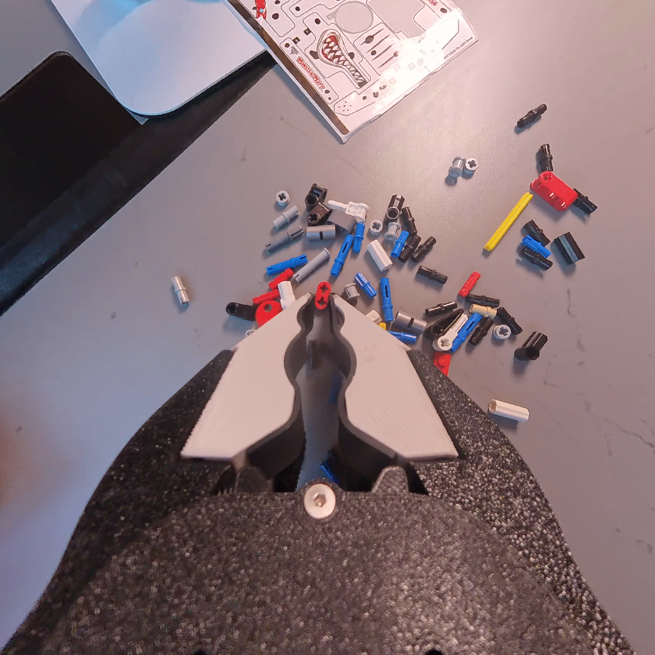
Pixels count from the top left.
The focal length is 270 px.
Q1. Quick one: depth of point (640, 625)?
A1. 5.1 in.

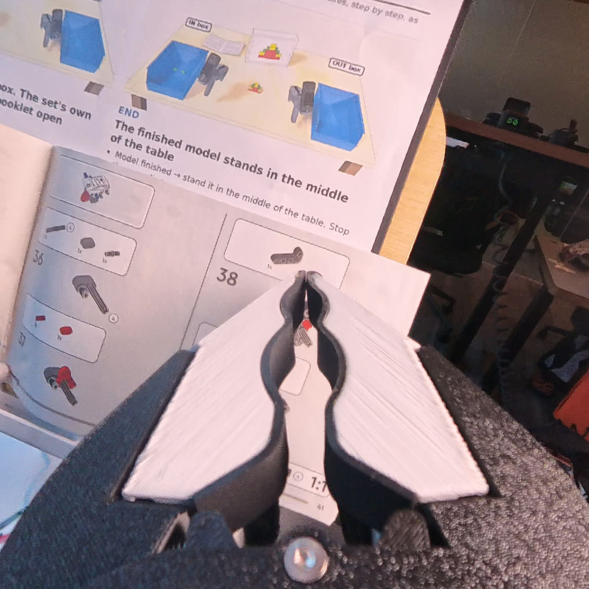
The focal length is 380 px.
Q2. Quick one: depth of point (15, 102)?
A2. 8.0 in.

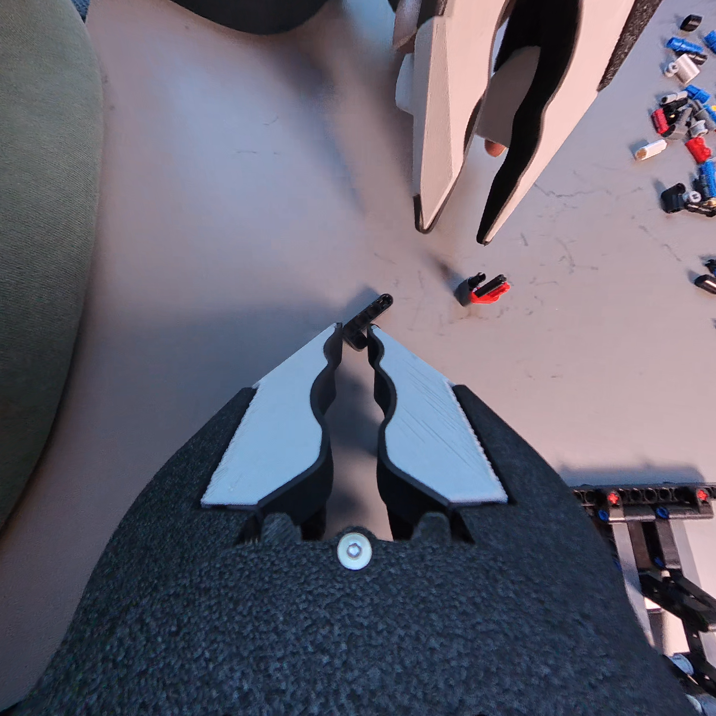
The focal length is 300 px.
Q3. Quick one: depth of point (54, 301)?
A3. 5.0 in.

